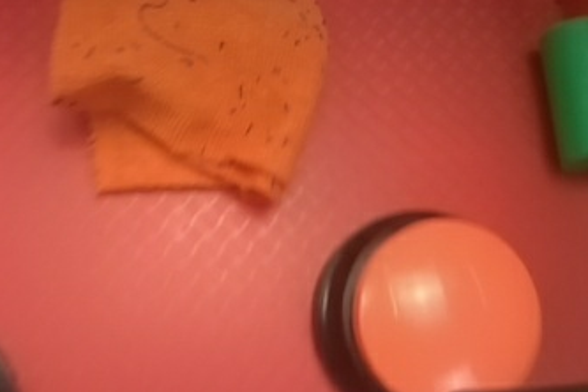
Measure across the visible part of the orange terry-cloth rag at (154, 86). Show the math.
Real size ≈ 10.1 cm
Edge pixels: (49, 82), (317, 93)
Size in pixels = √((317 - 49)² + (93 - 82)²) = 268 px
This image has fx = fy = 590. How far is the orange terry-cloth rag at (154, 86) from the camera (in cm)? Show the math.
Depth = focal length · real size / size in pixels = 590 · 10.1 / 268 = 22.2 cm
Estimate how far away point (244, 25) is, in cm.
22.6
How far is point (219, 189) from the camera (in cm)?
24.4
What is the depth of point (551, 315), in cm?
24.5
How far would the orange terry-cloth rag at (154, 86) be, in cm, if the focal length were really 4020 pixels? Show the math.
Depth = focal length · real size / size in pixels = 4020 · 10.1 / 268 = 151.5 cm
